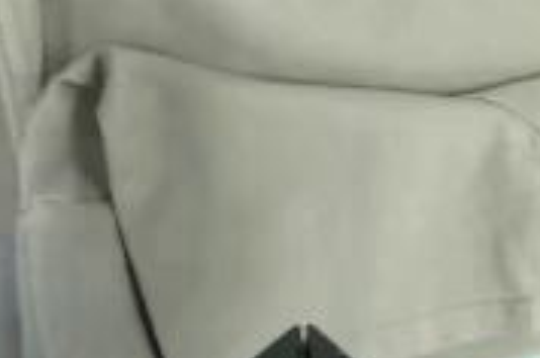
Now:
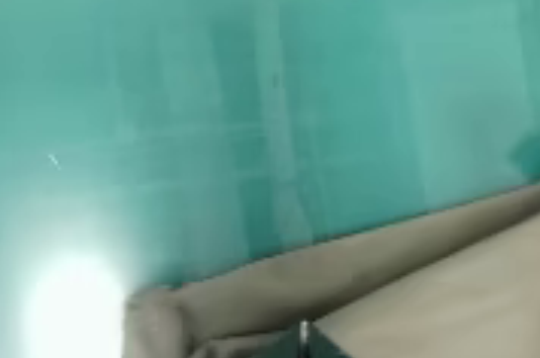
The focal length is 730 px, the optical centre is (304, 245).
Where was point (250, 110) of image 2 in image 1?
out of view
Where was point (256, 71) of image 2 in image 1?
out of view
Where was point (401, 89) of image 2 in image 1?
out of view
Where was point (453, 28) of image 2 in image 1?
out of view
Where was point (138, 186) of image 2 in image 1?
out of view
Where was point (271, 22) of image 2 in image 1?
out of view
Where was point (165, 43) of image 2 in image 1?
out of view
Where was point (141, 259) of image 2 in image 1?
out of view
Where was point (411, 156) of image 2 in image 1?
out of view
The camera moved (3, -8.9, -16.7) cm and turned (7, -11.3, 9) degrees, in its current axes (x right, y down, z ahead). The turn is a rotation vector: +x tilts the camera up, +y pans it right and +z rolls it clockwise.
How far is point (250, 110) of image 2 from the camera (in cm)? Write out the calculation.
Match in image 1: out of view, so can't triangulate
Depth ≈ 50.9 cm
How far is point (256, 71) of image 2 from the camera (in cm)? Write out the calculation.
Match in image 1: out of view, so can't triangulate
Depth ≈ 51.3 cm
